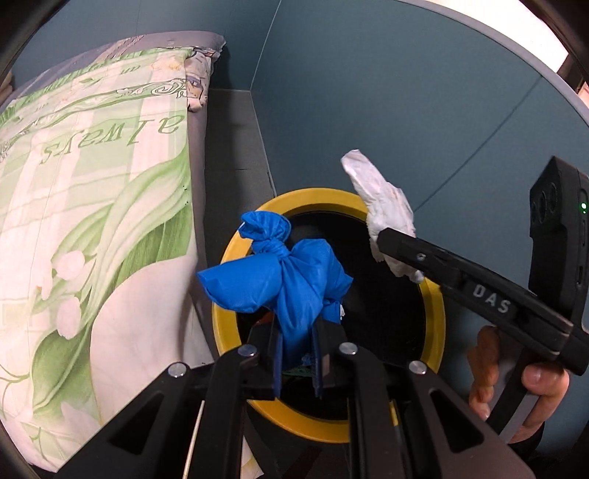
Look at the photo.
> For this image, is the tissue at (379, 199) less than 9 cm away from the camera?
No
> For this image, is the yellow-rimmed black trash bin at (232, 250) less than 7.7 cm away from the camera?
No
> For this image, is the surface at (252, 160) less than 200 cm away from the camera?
Yes
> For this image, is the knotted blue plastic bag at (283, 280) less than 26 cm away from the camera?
Yes
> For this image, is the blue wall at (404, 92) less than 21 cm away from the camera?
No
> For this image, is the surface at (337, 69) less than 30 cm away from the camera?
No
